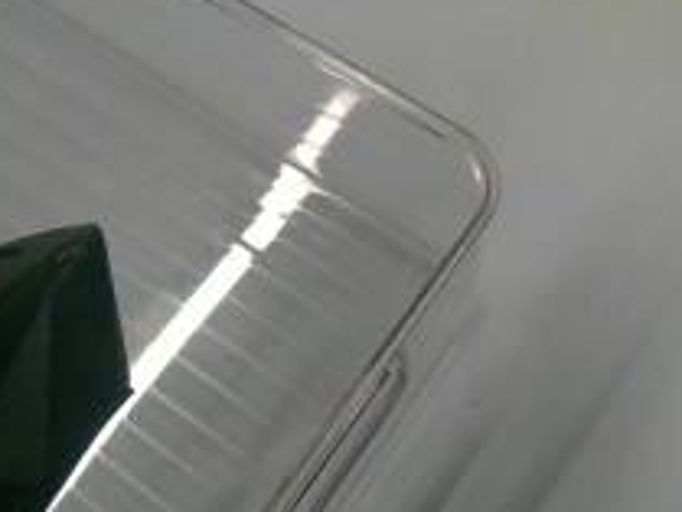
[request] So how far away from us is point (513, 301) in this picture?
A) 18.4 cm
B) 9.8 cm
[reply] A
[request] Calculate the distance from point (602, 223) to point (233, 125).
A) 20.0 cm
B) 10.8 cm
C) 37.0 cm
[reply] B
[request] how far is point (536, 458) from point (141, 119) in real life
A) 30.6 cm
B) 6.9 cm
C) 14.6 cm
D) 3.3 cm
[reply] C
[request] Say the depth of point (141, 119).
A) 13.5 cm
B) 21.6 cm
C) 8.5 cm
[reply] B
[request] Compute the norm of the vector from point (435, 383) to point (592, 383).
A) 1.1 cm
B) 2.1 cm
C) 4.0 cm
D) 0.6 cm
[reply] C
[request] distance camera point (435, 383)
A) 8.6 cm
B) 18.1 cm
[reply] B
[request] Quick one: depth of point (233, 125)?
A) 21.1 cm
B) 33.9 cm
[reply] A
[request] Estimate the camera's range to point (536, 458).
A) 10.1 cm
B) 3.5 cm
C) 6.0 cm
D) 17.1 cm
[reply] D
